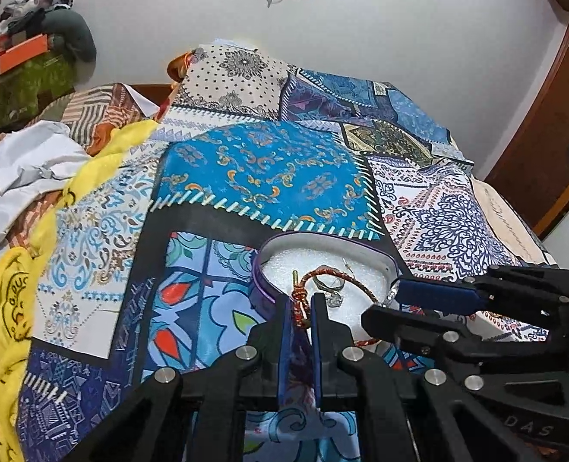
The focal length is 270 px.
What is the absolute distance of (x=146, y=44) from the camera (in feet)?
3.309

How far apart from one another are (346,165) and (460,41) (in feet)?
5.364

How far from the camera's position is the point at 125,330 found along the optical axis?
13.9 centimetres

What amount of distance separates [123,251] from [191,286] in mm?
76

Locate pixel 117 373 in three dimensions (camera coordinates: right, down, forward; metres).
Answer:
(-0.102, 0.084, 0.119)

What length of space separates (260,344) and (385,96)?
2.742 feet

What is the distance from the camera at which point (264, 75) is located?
51.4cm

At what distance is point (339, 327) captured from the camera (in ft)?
0.300

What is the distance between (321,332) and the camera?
0.289 ft

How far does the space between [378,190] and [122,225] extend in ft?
0.864

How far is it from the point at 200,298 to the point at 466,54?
6.230 ft

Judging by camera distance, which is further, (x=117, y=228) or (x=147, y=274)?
(x=117, y=228)

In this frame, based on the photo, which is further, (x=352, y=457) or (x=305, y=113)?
(x=305, y=113)

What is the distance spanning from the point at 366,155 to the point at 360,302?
0.780 ft

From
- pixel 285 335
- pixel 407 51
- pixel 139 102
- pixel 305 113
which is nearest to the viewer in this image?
pixel 285 335

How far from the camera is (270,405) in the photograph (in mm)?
66

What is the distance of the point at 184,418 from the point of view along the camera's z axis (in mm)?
58

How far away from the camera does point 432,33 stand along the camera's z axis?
1.029 meters

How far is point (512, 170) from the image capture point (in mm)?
1454

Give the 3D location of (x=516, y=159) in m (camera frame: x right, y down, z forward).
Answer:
(1.781, -0.575, 1.410)

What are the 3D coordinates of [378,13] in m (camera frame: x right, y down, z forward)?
(0.466, -1.160, 0.981)

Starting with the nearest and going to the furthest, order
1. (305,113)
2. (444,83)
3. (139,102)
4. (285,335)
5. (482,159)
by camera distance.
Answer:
(285,335), (305,113), (139,102), (444,83), (482,159)

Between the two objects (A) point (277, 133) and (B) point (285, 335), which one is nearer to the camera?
(B) point (285, 335)
